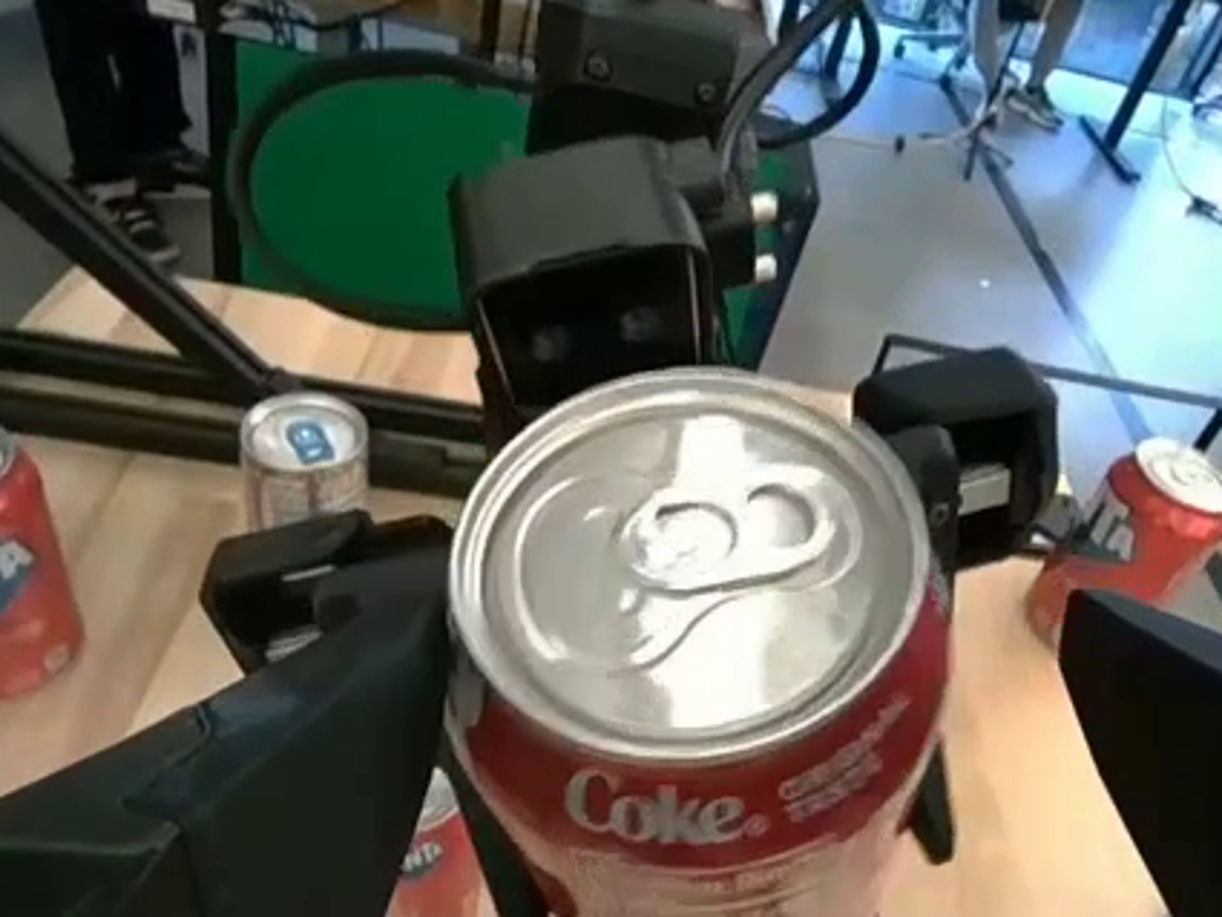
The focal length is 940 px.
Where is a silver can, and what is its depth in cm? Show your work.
Position in the image: (300, 429)
Edge pixels: (242, 463), (365, 453)
Apparent size = sqrt((365 - 242)^2 + (463 - 453)^2) = 123 px
Real size ≈ 5.0 cm
Depth = focal length * real size / apparent size = 940 * 5.0 / 123 = 38.2 cm
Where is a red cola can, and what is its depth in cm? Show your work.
Position in the image: (703, 590)
Edge pixels: (455, 685), (947, 685)
Apparent size = 947 - 455 = 492 px
Real size ≈ 5.6 cm
Depth = focal length * real size / apparent size = 940 * 5.6 / 492 = 10.7 cm
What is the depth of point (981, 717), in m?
0.48
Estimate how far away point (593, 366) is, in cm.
19.9
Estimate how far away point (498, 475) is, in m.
0.12
